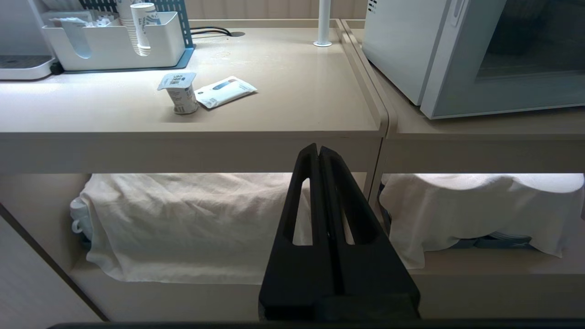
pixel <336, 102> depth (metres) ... 0.609
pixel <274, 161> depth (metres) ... 0.569
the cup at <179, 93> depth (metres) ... 0.539
